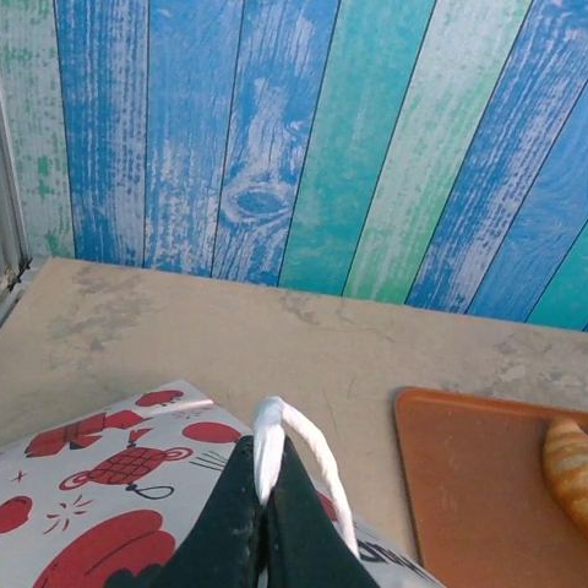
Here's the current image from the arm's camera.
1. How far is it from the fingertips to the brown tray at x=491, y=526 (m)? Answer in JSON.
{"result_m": 0.431}
